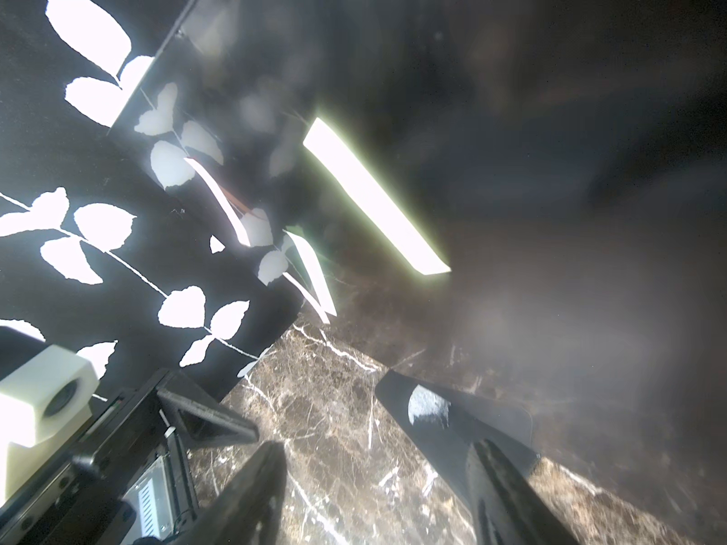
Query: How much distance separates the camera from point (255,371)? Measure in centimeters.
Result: 75.7
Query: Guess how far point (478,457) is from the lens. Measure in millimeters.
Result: 84
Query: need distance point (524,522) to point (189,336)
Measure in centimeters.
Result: 78.7
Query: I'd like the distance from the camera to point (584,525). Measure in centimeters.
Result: 35.4
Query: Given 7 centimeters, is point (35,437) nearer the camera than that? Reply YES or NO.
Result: NO
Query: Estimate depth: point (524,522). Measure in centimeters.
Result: 6.0
